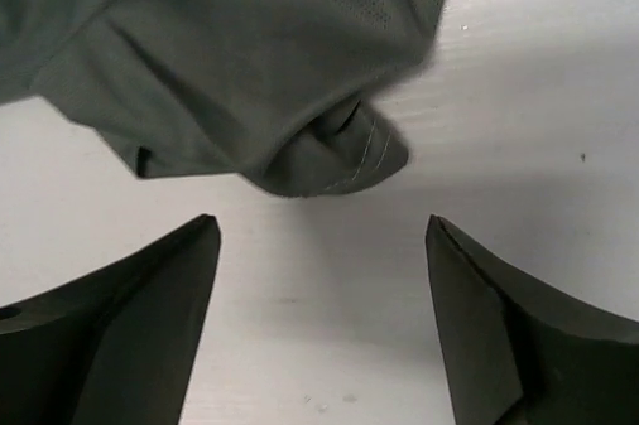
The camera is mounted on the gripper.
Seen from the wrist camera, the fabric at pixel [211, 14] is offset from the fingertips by 4cm to the left.
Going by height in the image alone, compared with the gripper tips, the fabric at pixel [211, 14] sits higher.
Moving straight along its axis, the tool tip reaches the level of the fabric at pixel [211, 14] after 6cm.
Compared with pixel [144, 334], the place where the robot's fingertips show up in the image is higher.
